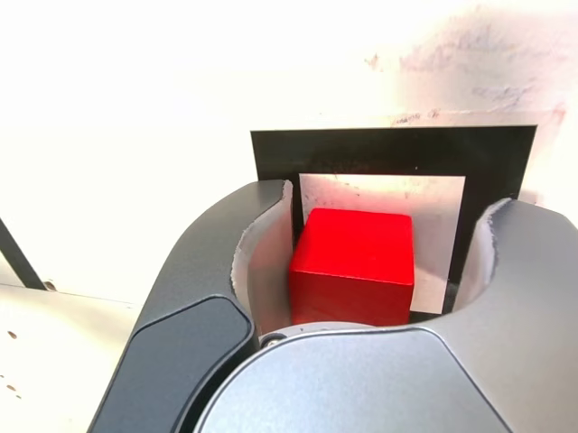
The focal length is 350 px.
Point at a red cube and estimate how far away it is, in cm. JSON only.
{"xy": [352, 263], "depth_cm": 11.7}
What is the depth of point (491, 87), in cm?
10.9
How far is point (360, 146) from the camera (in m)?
0.130
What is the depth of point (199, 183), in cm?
15.8
